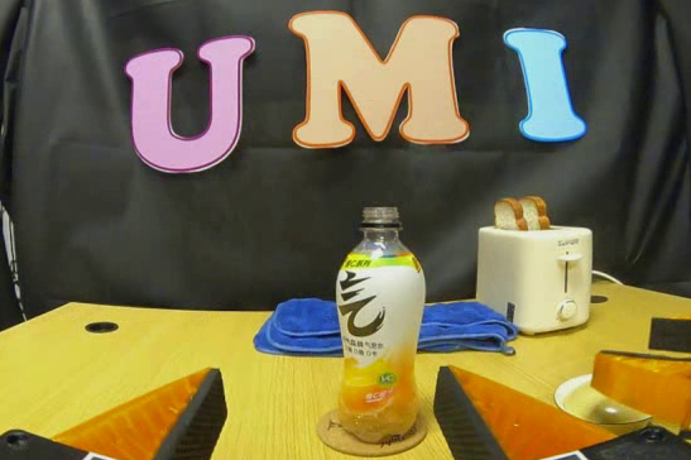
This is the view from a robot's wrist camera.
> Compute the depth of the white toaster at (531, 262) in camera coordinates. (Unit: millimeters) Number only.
470
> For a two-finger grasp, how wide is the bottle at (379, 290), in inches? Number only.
2.1
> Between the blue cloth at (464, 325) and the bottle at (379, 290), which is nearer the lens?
bottle
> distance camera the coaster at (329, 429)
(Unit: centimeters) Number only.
27.4
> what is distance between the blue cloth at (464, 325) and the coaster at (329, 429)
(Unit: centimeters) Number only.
26.4
